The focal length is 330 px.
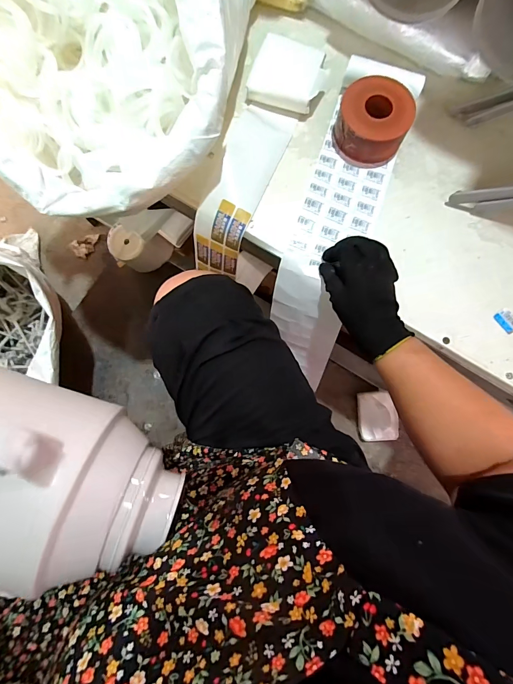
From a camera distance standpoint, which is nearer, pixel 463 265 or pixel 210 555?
pixel 210 555

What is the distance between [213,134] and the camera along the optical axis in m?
0.382

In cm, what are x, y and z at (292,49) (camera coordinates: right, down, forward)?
(5.1, -42.3, 47.5)

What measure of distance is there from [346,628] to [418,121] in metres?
0.605

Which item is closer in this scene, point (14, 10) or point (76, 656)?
point (76, 656)

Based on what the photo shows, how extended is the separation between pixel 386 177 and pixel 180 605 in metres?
0.536

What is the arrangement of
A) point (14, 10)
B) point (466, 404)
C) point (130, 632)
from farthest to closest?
point (14, 10) > point (466, 404) > point (130, 632)

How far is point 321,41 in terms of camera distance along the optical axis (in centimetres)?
49.9

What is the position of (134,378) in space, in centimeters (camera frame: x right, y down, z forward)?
(-33.3, 9.8, 89.6)

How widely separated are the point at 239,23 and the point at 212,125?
6.66 inches

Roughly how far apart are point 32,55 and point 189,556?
558mm

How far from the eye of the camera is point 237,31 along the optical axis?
42.0 cm

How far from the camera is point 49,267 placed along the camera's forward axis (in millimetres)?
1066

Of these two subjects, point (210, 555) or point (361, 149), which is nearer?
point (210, 555)

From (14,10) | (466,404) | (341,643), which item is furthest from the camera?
(14,10)

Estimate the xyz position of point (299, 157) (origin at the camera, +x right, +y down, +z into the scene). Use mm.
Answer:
(63, -269, 478)

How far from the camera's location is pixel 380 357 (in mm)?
373

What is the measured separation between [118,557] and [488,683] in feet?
0.765

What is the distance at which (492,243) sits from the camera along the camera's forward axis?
0.463 m

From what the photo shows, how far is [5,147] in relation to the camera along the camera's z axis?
0.361 m

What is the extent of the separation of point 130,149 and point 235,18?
206 millimetres

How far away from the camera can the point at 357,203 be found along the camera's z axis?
46.4cm

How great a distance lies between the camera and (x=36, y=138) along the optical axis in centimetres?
39.9
